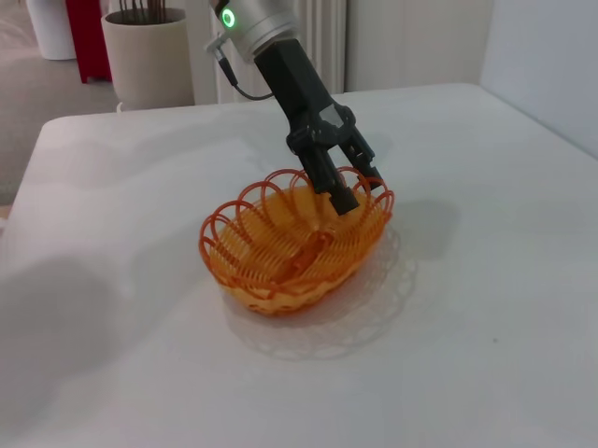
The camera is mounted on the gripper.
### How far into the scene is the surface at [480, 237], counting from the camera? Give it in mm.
The depth is 479 mm.

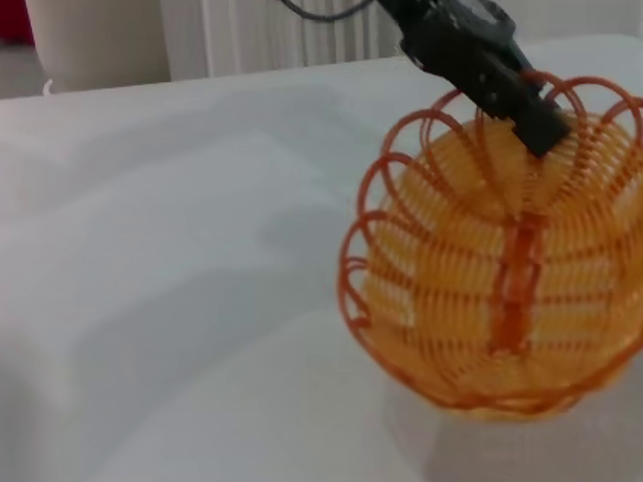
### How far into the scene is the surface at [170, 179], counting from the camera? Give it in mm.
The depth is 608 mm.

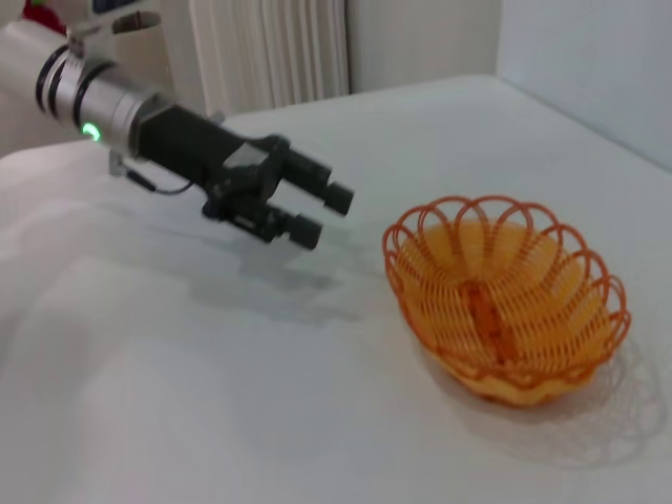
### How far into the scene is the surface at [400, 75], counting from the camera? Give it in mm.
The depth is 1509 mm.

